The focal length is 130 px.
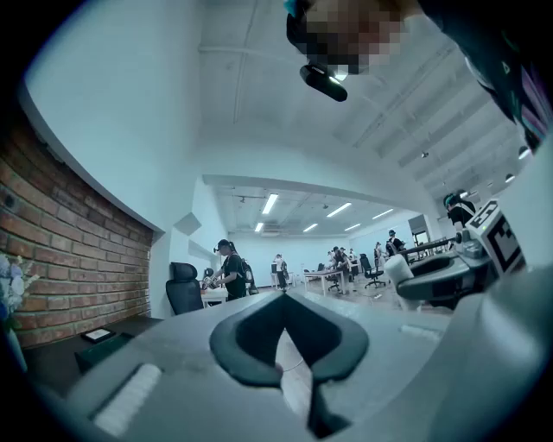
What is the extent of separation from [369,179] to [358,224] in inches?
130.67

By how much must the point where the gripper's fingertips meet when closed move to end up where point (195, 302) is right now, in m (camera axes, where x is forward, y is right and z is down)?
(0.854, -0.769, 0.664)

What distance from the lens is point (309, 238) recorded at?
578.6 cm

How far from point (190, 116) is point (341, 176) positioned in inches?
89.82

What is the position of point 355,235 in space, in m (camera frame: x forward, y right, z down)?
(5.176, 3.312, 0.480)

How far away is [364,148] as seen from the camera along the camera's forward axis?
2.475 meters

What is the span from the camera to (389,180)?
2.544 meters

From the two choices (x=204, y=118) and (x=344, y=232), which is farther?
(x=344, y=232)

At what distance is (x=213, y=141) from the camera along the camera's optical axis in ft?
4.799

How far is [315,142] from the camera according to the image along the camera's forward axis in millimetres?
2030

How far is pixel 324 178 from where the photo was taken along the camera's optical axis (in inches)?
71.73

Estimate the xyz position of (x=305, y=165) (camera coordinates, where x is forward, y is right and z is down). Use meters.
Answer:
(1.785, 0.383, -0.862)

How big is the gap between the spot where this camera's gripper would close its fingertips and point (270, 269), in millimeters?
5736

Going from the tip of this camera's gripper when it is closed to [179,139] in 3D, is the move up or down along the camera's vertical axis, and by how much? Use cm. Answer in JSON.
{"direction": "up", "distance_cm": 88.5}

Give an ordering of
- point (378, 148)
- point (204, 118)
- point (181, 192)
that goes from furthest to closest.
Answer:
point (378, 148)
point (204, 118)
point (181, 192)

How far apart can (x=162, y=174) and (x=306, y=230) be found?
501.1 cm

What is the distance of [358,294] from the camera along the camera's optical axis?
3.145 meters

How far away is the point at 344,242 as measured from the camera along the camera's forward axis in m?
5.487

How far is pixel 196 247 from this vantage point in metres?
1.897

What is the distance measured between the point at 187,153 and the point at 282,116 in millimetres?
1535

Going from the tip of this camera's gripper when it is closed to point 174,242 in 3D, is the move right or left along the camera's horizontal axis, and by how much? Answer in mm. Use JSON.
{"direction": "left", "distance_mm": 955}

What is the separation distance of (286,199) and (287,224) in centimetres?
171.1

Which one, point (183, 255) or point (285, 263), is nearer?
point (183, 255)

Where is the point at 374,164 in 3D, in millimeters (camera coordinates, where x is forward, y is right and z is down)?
(2502, 2238, -1408)

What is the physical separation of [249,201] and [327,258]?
3.968m

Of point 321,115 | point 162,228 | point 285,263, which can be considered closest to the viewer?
point 162,228

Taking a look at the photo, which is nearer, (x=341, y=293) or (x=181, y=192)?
(x=181, y=192)
